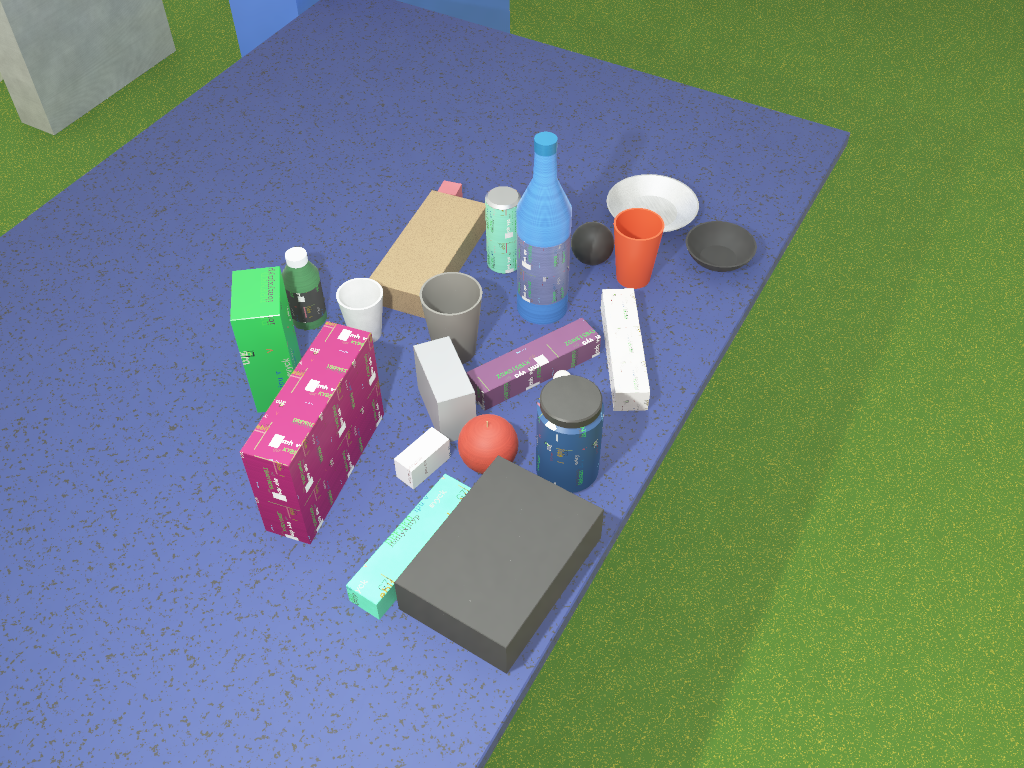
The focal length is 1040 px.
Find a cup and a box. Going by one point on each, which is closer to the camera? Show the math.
Cup: pixel (636, 251), depth ≈ 151.3 cm
Box: pixel (422, 458), depth ≈ 131.9 cm
Compare the depths: 131.9 < 151.3
Closer to the camera: box
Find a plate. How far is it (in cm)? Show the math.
Pixel: (655, 198)
Opposite edges: (611, 188), (696, 212)
Size in pixels = √((696 − 611)² + (212 − 188)²) = 88 px
Physical size ≈ 14.5 cm
Distance from the camera = focal length × physical size ÷ size in pixels = 1040 × 14.5 ÷ 88 = 171.4 cm
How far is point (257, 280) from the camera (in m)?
1.33
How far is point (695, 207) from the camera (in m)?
1.68
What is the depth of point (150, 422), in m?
1.41
